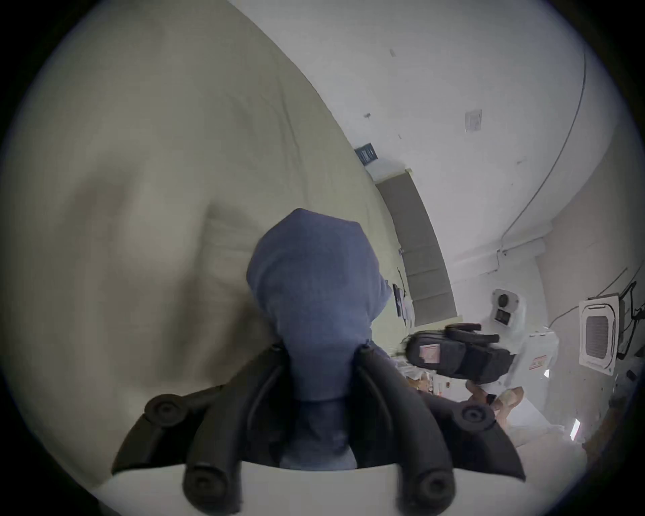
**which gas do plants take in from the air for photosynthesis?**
carbon dioxide

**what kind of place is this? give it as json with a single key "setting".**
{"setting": "indoor room with white walls"}

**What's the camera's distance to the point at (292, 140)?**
The point at (292, 140) lies at roughly 256 mm from the camera.

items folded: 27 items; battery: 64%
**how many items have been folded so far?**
27 items have been folded so far.

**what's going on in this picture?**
a black two-fingered gripper is holding a piece of blue-grey cloth over a wide, pale greenish-beige fabric surface, with a white wall and another black gripper off to the side.

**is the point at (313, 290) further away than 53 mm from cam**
yes

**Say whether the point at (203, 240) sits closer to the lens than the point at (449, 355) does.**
yes

